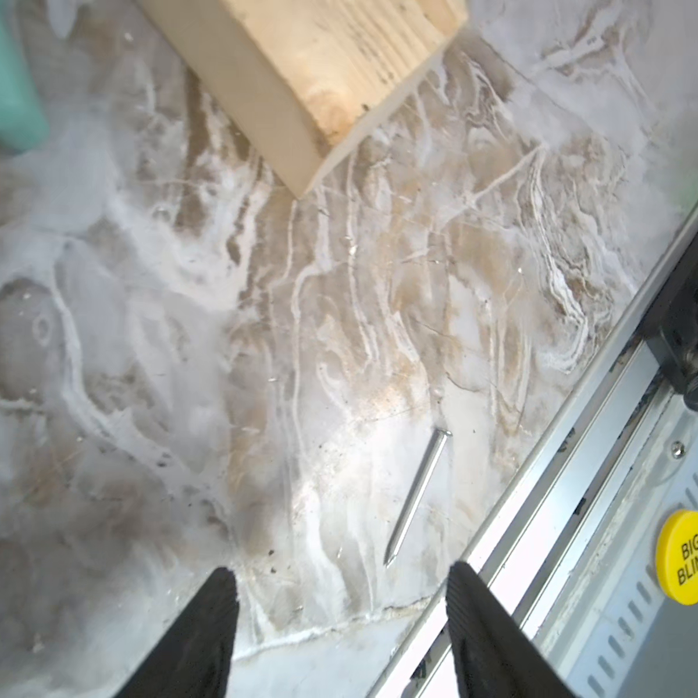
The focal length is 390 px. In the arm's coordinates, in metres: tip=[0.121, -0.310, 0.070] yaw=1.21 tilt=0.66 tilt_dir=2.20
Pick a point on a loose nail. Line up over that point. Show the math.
Loose nail: at (417, 497)
Going straight down, the gripper lands at: (282, 515)
Offset right in the image: about 0.059 m
Offset up in the image: about 0.001 m
Image right, in the arm's axes = (cos(yaw), sin(yaw)) = (cos(1.21), sin(1.21)) = (0.353, 0.936)
Image up, in the arm's axes = (-sin(yaw), cos(yaw)) = (-0.936, 0.353)
Move = offset right * image right + offset up * image up = 0.059 * (0.353, 0.936) + 0.001 * (-0.936, 0.353) = (0.020, 0.056) m
Target = tip + move = (0.121, -0.310) + (0.020, 0.056) = (0.141, -0.254) m
Distance to move = sqrt(0.020^2 + 0.056^2) = 0.059 m
Lined up before moving (within 0.02 m)? 0.059 >= 0.02, so no
